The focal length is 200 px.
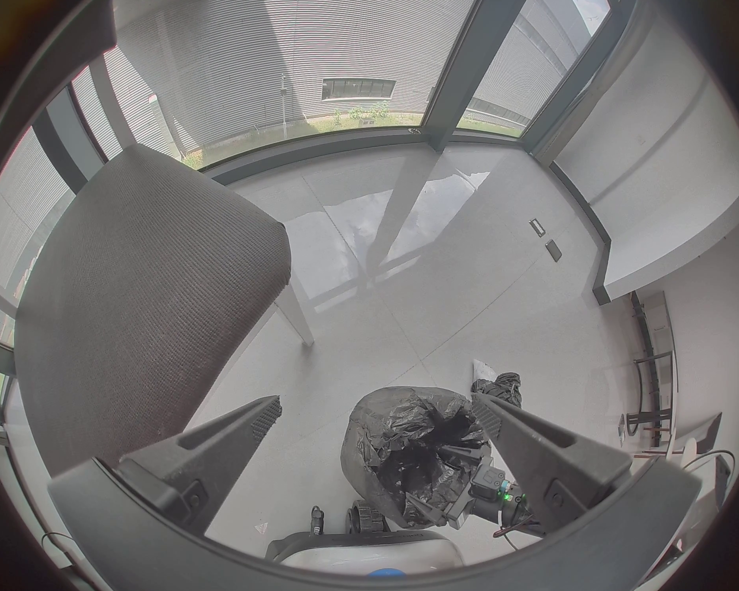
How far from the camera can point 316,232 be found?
2.092 ft

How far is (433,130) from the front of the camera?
3.029ft

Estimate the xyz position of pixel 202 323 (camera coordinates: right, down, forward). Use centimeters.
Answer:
(-9.3, 1.5, 9.3)

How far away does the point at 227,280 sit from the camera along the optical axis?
4.10 inches

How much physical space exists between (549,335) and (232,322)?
1076 mm

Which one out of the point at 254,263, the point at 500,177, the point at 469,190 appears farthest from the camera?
the point at 500,177

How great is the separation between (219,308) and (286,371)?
44.3 centimetres

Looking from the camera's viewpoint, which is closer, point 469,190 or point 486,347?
point 486,347

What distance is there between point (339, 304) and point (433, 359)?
1.043 feet

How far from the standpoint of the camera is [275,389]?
459 mm

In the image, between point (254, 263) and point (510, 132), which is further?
point (510, 132)

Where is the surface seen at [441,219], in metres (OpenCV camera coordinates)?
(0.294, -0.310, 0.784)

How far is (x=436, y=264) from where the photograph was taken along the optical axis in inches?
27.41

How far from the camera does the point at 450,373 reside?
568 mm

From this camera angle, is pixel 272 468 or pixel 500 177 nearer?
pixel 272 468

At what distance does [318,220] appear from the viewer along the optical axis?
655 mm

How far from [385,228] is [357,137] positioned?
19.20 inches

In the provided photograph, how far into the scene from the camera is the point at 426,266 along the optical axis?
2.243ft

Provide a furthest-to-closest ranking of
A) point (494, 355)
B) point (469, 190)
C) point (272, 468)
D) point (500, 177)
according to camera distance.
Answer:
point (500, 177)
point (469, 190)
point (494, 355)
point (272, 468)

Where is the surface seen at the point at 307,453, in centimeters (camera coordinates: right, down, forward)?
(-15.3, 39.2, 41.8)

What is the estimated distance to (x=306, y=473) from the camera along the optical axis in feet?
1.296

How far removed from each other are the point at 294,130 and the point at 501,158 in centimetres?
146.8

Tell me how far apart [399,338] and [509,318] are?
1.516ft
